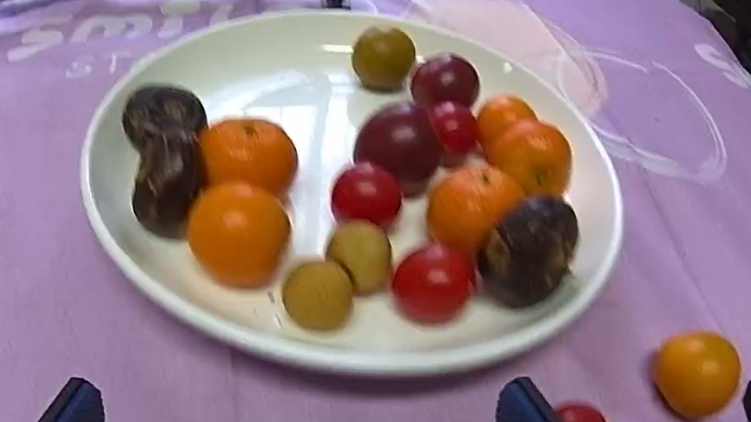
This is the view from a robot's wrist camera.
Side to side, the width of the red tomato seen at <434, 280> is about 1.1 inches.
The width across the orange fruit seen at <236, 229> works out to 1.5 inches.
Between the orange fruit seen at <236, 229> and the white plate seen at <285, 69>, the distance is 6.4 inches.
